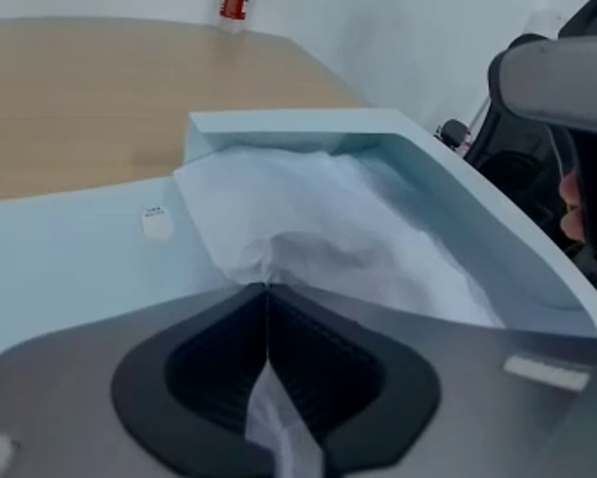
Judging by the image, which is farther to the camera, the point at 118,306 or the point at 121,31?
the point at 121,31

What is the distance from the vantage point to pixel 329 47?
0.667 meters

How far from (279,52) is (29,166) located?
52.3cm

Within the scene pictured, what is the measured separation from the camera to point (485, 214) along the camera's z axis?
193mm

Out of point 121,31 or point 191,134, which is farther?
point 121,31

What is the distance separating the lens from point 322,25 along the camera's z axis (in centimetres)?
60.0

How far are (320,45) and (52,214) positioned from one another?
31.21 inches

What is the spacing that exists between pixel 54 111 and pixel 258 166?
0.236 meters

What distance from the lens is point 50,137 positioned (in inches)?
6.85

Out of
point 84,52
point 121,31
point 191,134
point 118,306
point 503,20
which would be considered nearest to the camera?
point 118,306

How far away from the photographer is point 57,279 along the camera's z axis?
0.128 metres

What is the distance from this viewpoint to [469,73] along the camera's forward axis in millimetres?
1022

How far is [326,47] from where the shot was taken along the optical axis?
26.05 inches

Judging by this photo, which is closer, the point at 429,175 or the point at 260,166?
the point at 260,166

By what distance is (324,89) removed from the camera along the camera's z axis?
423 millimetres

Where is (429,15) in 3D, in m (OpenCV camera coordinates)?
(0.497, -0.746, 0.687)

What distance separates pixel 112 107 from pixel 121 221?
0.162 m

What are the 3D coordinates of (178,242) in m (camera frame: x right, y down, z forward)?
(-0.079, 0.005, 0.170)

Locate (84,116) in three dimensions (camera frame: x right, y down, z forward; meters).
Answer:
(-0.219, -0.112, 0.202)

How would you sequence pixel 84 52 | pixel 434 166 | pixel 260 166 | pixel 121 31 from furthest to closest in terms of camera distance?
pixel 121 31, pixel 84 52, pixel 434 166, pixel 260 166

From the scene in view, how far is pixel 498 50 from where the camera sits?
98.4 centimetres

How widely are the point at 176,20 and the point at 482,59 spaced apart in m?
1.364

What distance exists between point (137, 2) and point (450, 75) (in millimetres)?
1248
